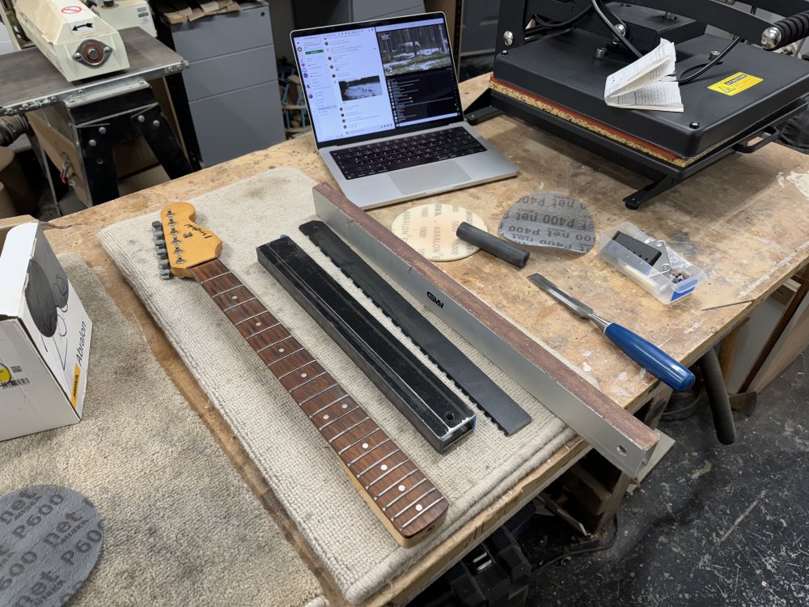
Give an estimate of the overall length of the laptop keyboard. Measure in cm.

23.7 cm

Which is nearer to the camera, would you say: the laptop or the chisel?

the chisel

Checking: how far is the laptop keyboard from my camera right now? Measure in cm.

115.0 cm

I'm curious how wide the laptop is. Measure in cm.

27.4 cm

